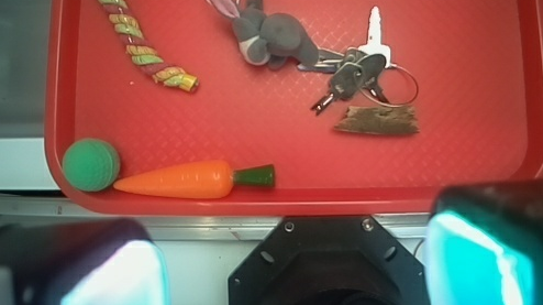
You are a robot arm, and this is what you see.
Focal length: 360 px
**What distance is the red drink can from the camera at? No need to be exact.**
Not found.

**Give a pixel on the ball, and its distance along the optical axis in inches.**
<90, 164>, 10 inches

